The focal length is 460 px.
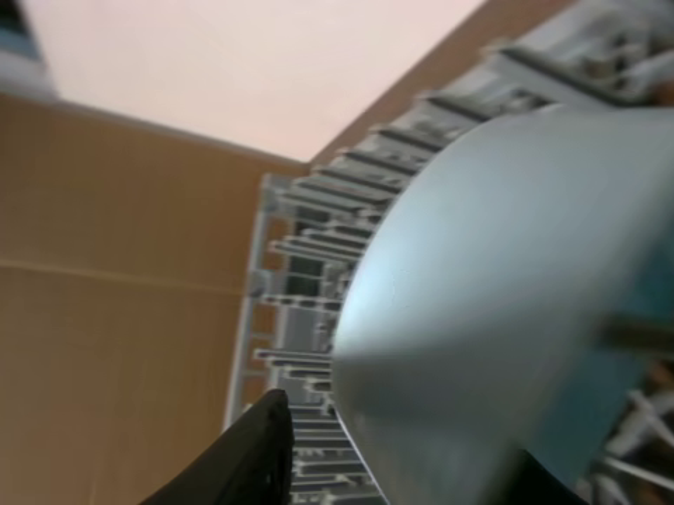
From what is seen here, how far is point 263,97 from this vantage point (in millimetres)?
564

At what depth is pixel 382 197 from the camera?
1.374 feet

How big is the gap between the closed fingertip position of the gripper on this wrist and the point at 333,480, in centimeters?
36.4

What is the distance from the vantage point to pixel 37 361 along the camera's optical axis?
57.1cm

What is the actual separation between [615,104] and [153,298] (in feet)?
1.92

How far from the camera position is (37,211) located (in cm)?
59.2

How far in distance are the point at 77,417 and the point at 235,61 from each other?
0.47 m

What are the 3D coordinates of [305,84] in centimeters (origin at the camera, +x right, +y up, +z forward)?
(-3.5, 19.0, 51.9)

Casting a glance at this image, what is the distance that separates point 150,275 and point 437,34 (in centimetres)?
47.0

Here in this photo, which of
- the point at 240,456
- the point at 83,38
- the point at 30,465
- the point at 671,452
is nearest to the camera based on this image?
the point at 240,456

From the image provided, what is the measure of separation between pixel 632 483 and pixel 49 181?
26.39 inches

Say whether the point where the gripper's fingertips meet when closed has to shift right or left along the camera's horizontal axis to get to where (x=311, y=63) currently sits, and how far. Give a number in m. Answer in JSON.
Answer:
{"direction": "left", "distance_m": 0.032}

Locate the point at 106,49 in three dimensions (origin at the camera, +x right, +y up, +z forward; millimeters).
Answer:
(-252, 222, 513)

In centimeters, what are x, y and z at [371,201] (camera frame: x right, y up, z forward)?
(3.3, 4.9, 43.5)

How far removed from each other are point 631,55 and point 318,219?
0.35 metres

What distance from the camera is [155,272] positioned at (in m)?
0.64

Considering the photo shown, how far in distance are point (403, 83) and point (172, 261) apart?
0.39m

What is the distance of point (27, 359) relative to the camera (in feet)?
1.86

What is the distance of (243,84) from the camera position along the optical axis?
1.778 feet

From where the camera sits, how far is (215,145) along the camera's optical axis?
69.4 cm

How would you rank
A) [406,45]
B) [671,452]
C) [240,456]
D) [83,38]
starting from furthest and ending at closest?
[83,38], [406,45], [671,452], [240,456]

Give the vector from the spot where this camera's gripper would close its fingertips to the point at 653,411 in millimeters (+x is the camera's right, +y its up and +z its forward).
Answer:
(116, -27, 70)

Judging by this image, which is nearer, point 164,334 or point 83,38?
point 83,38

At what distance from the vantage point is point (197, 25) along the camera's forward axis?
0.45 metres

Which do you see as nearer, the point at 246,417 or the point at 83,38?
the point at 246,417

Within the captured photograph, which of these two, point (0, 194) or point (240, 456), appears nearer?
point (240, 456)

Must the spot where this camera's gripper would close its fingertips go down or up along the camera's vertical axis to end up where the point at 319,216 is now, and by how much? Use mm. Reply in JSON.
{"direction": "up", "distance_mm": 74}
